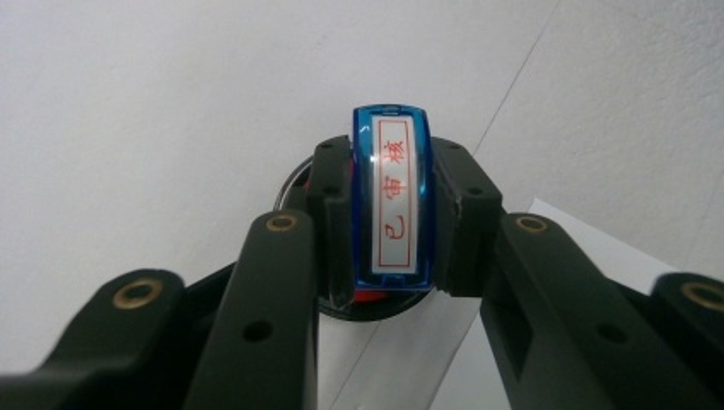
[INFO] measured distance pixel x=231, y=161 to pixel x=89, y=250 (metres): 0.07
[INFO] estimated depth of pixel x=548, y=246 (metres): 0.07
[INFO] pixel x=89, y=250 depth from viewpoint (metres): 0.15
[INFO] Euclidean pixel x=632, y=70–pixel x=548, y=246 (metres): 0.14
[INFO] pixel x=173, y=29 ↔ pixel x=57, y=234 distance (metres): 0.11
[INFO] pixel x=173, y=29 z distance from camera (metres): 0.18
